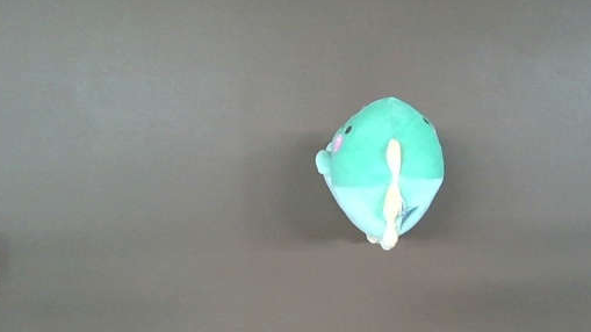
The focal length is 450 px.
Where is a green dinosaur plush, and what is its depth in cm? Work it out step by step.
Pixel: (381, 165)
Endpoints: (344, 210), (430, 124)
Size in pixels = √((430 - 344)² + (210 - 124)²) = 122 px
Real size ≈ 10.8 cm
Distance = focal length × real size / size in pixels = 450 × 10.8 / 122 = 39.8 cm
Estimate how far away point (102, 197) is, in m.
0.561
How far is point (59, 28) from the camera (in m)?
0.531
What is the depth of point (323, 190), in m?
0.558
